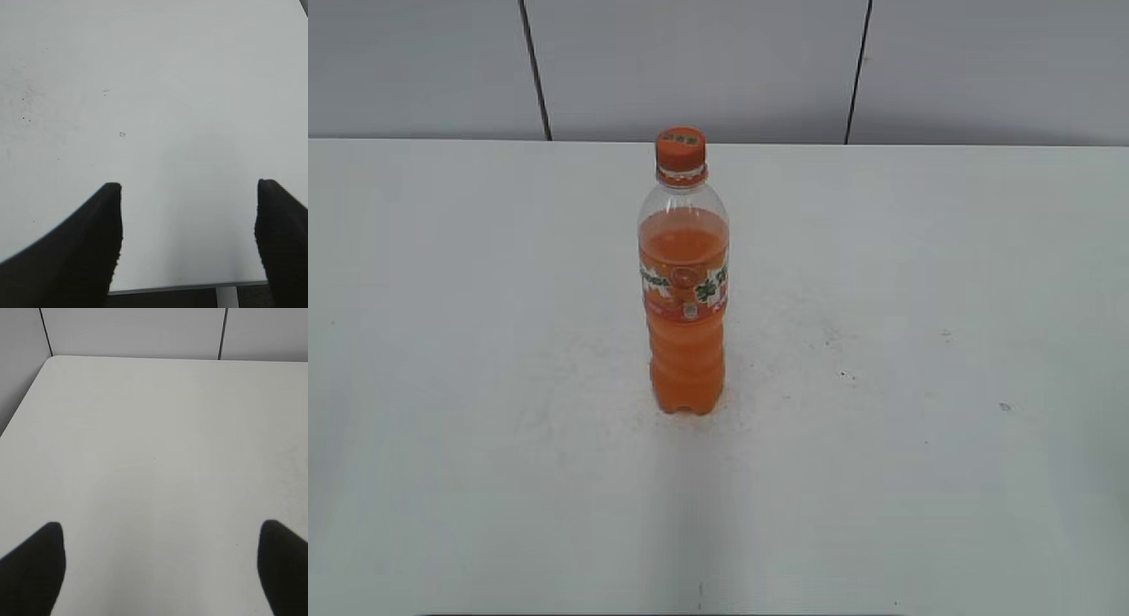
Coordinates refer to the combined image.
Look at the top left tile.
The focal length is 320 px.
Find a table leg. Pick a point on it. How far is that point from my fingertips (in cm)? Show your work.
Where the fingertips would meet: at (191, 206), depth: about 12.1 cm
Table leg: at (227, 297), depth: about 33.3 cm
Forward = object depth - fingertip depth = 33.3 - 12.1 = 21.2 cm
Right of the fingertips: about 3.5 cm
Down from the fingertips: about 13.8 cm
Straight-line distance = sqrt(forward^2 + right^2 + down^2) = sqrt(21.2^2 + 3.5^2 + 13.8^2) = 25.5 cm
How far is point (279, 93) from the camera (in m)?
0.459
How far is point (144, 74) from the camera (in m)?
0.476
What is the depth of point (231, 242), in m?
0.330
